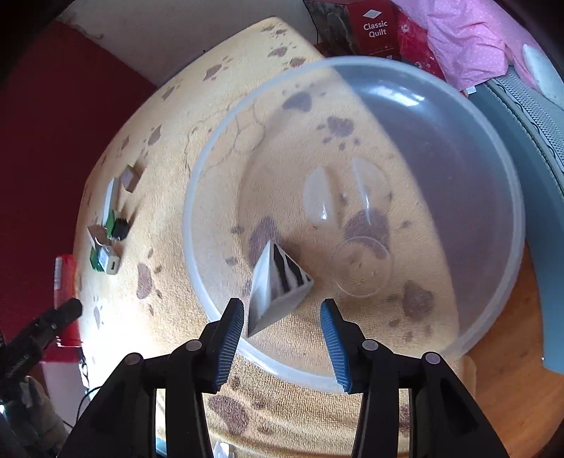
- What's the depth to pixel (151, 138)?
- 0.280 meters.
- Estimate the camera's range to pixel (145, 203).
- 0.240 meters.
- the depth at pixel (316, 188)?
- 0.147 meters.
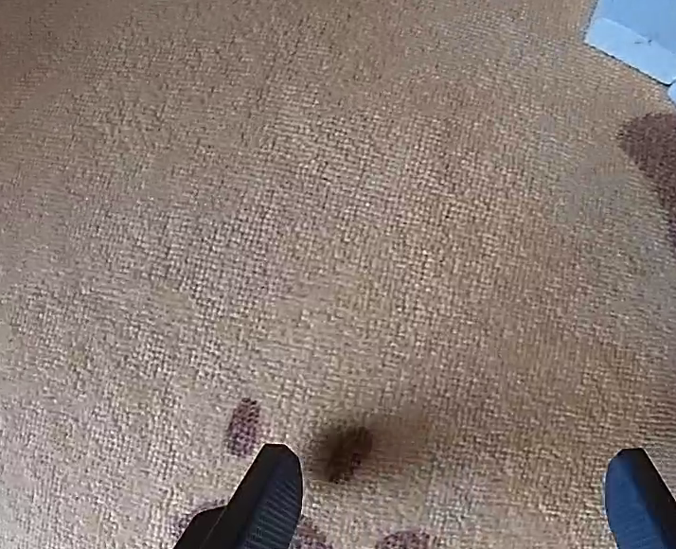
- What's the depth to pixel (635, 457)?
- 0.100 meters.
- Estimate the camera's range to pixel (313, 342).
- 0.137 meters.
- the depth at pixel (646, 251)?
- 0.139 meters.
